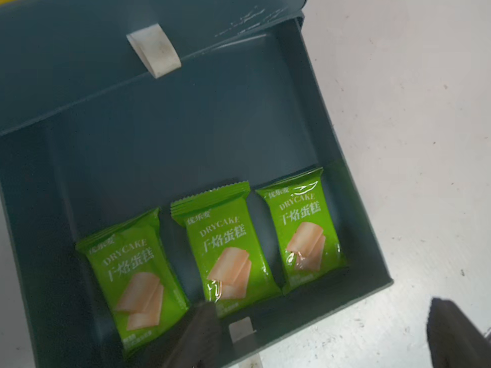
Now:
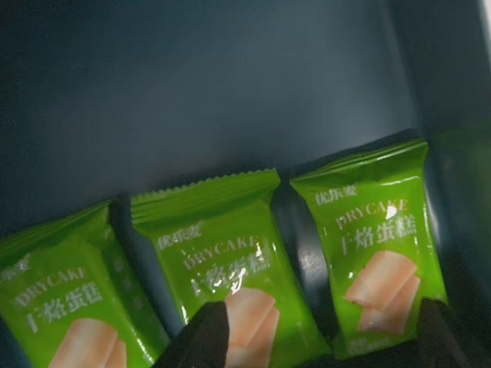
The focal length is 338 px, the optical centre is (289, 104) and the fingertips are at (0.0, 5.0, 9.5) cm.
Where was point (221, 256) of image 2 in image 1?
[220, 228]
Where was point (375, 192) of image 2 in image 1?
[298, 190]
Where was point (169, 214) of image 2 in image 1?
[192, 209]
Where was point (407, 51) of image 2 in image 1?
[308, 125]
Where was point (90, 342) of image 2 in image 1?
[141, 288]
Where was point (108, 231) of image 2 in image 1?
[158, 222]
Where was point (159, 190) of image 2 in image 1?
[187, 196]
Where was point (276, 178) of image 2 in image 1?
[249, 187]
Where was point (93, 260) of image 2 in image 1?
[150, 234]
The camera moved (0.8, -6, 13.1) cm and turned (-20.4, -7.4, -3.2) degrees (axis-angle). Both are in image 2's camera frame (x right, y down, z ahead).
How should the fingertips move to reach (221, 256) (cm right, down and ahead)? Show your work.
Same point in image 1: (220, 228)
Lens distortion: small
Corrected for the turn = (220, 228) rotated by (20.4, 7.4, 3.2) degrees = (265, 99)
Shift in y = 99 - 256 = -157 px
Pixels from centre = 99 - 104 = -5 px
Depth = (focal length * move down - pixels from centre * move ahead) / shift = (338 * (-6) - (-5) * 13.1) / (-157) = (-2028 - (-65.5)) / (-157) = -1962.5 / (-157) = 12.5 cm
Right of the camera ~ -2.5 cm
Down from the camera ~ 5.3 cm
Offset = (right, down, depth) - fingertips = (-2.5, 5.3, 12.5) - (0.0, 5.0, 9.5) = (-2.5, 0.3, 3.0) cm
Between the fingers? no
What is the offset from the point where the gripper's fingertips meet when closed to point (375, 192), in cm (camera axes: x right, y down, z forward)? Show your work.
Same point in image 1: (298, 190)
Lens distortion: small
Corrected for the turn = (298, 190) rotated by (20.4, 7.4, 3.2) degrees = (340, 69)
Shift in y = 69 - 192 = -123 px
Pixels from centre = 69 - 104 = -35 px
Depth = (focal length * move down - pixels from centre * move ahead) / shift = (338 * (-6) - (-35) * 13.1) / (-123) = (-2028 - (-458.5)) / (-123) = -1569.5 / (-123) = 12.8 cm
Right of the camera ~ 3.2 cm
Down from the camera ~ 3.1 cm
Offset = (right, down, depth) - fingertips = (3.2, 3.1, 12.8) - (0.0, 5.0, 9.5) = (3.2, -1.9, 3.3) cm
Between the fingers? no
